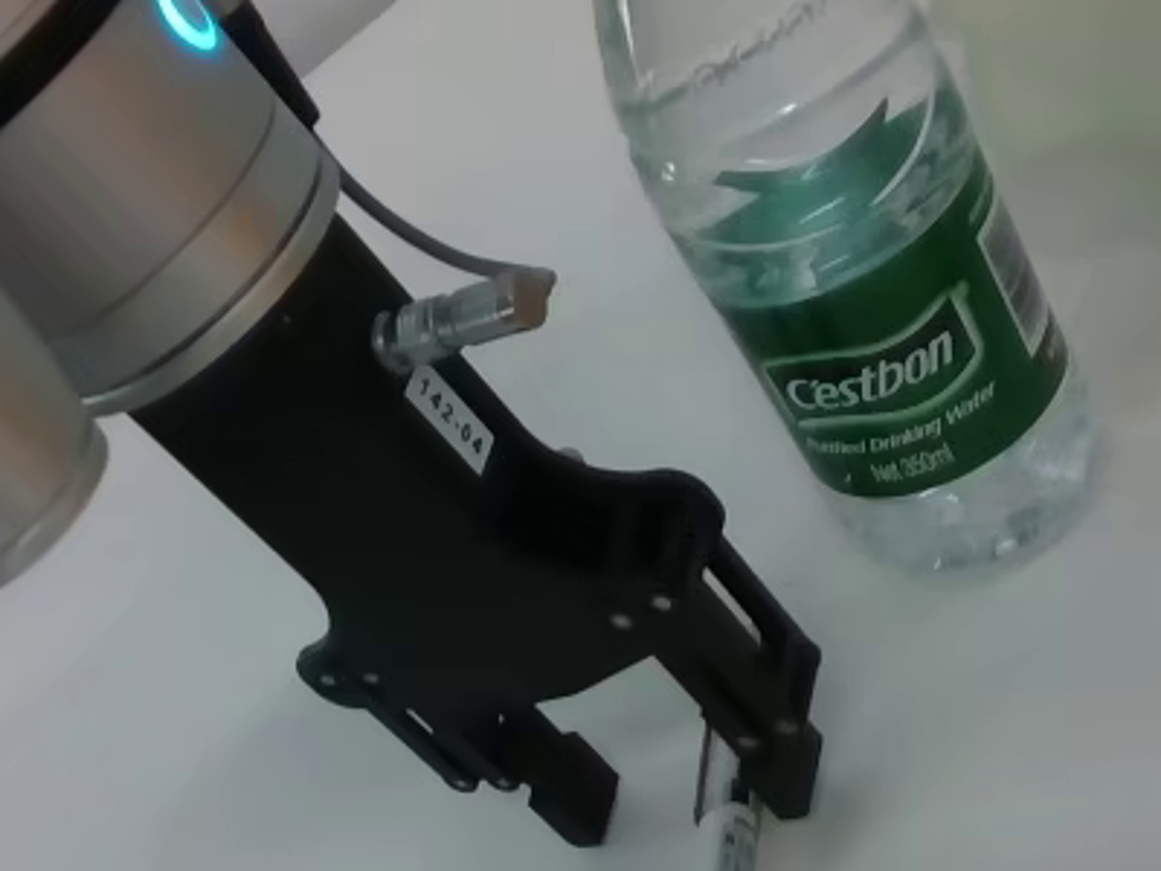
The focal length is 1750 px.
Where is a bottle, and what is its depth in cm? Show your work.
Position in the image: (790, 114)
Endpoints: (709, 294), (989, 173)
Size in pixels = sqrt((989 - 709)**2 + (294 - 173)**2) = 305 px
Physical size ~ 5.6 cm
Depth = focal length * physical size / size in pixels = 1750 * 5.6 / 305 = 32.1 cm
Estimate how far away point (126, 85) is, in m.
0.23
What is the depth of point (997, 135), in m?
0.40
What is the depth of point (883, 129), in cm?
31.3
